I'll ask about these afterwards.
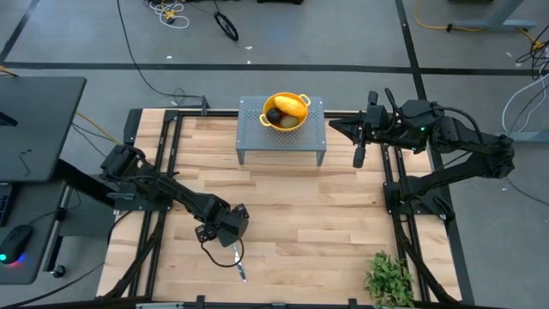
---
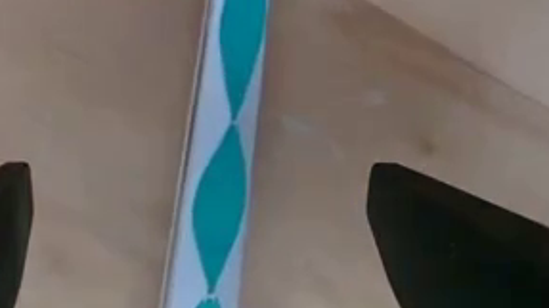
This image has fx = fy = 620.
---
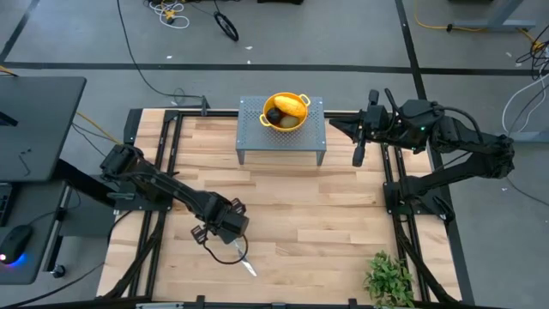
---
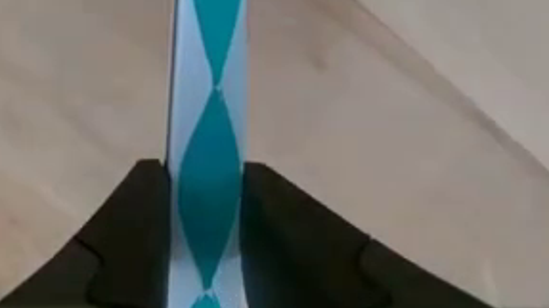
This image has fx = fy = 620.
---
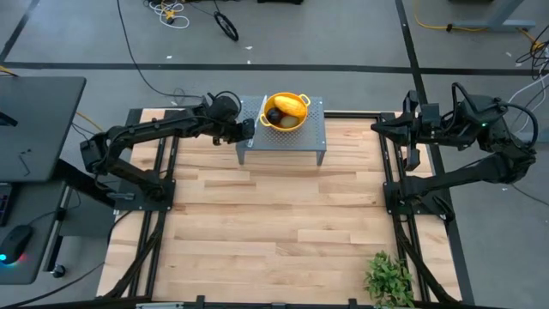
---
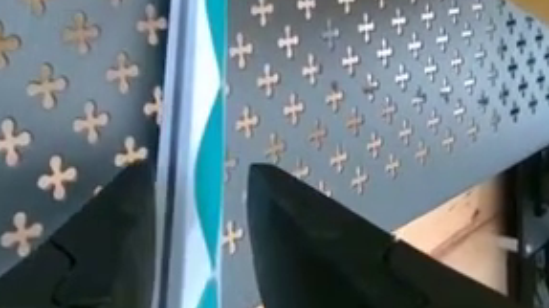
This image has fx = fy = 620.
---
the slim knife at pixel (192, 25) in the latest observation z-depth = 0.112 m.
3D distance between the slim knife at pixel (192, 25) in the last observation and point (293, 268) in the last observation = 0.049 m.
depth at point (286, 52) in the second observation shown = 0.121 m.
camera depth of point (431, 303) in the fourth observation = 0.067 m.
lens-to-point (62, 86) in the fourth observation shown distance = 0.149 m.
